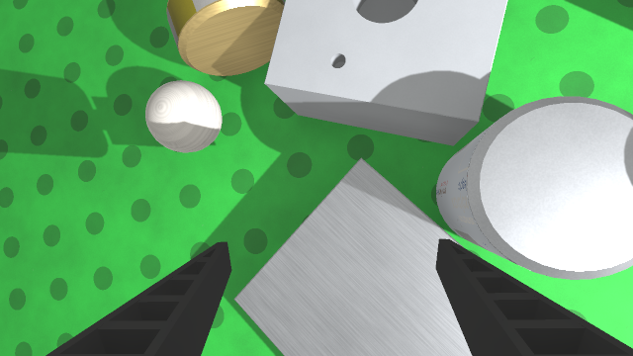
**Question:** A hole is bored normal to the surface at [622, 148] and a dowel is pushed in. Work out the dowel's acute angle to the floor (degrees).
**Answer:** 90

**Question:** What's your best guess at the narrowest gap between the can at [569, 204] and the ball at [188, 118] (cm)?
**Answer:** 17

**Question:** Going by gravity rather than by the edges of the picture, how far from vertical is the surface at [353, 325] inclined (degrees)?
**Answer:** 90

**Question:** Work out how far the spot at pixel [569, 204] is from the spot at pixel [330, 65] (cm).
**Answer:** 13

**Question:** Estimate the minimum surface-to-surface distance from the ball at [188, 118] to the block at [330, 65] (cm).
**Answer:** 6

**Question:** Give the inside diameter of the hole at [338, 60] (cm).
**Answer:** 1

